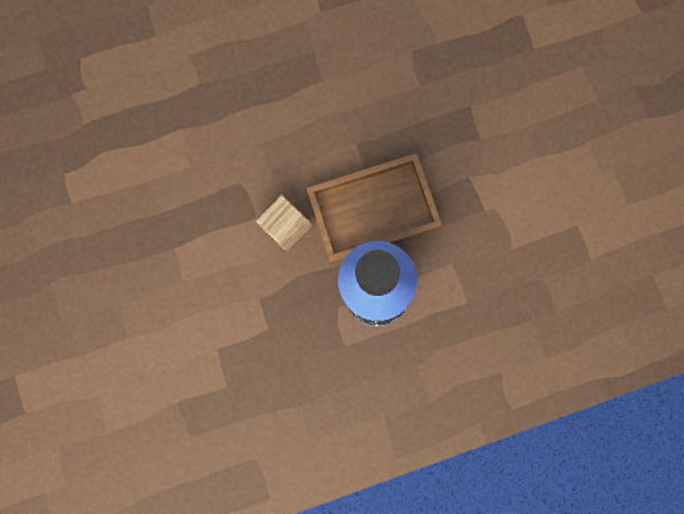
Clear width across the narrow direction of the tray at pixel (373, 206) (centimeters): 5.9 cm
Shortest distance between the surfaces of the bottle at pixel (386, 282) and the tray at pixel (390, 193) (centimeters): 0.8 cm
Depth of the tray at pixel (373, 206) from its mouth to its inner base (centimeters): 1.2 cm
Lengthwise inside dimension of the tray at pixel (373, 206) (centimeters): 9.2 cm
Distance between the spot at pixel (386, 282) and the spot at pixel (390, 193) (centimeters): 17.7 cm
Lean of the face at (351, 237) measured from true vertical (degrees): 90°
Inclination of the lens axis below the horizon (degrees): 81°
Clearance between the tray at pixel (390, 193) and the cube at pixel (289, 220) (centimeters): 0.6 cm
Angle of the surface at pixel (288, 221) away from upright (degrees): 90°
